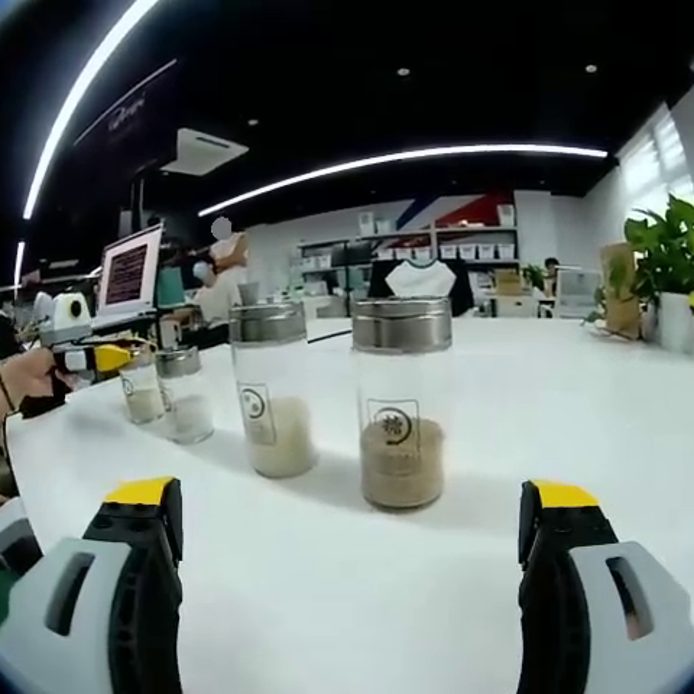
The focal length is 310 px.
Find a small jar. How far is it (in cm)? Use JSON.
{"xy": [401, 336], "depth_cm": 13.8}
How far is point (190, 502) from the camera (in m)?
0.17
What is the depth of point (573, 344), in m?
0.53
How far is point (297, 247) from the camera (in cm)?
543.0
